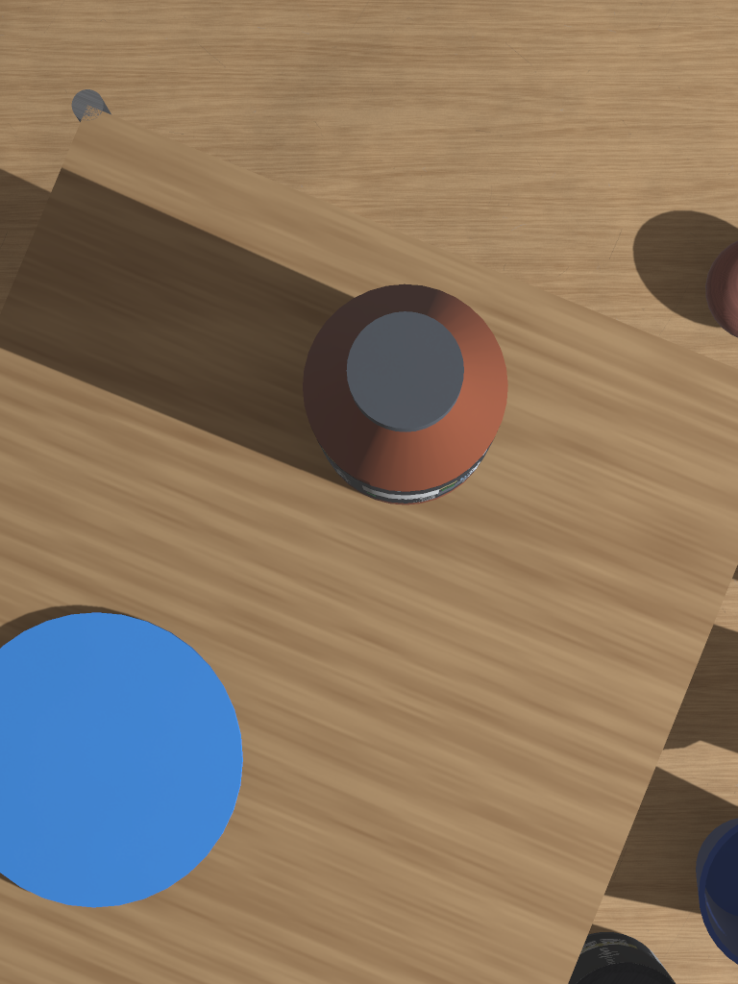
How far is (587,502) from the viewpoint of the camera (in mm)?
790

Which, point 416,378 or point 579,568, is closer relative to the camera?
point 416,378

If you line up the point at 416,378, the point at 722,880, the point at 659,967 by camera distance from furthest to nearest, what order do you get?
the point at 722,880
the point at 659,967
the point at 416,378

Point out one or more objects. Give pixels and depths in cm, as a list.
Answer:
- coaster (110,759): 78.4 cm

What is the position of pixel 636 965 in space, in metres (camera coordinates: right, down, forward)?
(0.129, 0.229, 1.203)

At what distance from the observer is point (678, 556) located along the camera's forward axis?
0.788 m

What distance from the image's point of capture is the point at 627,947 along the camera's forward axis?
125.9 cm

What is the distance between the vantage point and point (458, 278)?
2.603 feet

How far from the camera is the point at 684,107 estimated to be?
1.341 m

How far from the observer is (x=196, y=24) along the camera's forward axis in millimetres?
1347

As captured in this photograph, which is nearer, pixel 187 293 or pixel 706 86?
pixel 187 293

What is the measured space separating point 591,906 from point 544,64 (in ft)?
2.185

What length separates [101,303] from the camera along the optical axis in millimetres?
795

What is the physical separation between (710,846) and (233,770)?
0.510m

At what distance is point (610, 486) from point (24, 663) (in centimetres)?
19.4

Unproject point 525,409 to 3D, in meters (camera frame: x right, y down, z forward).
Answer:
(0.050, -0.026, 0.791)

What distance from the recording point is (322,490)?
2.595 ft

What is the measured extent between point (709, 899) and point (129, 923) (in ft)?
1.897
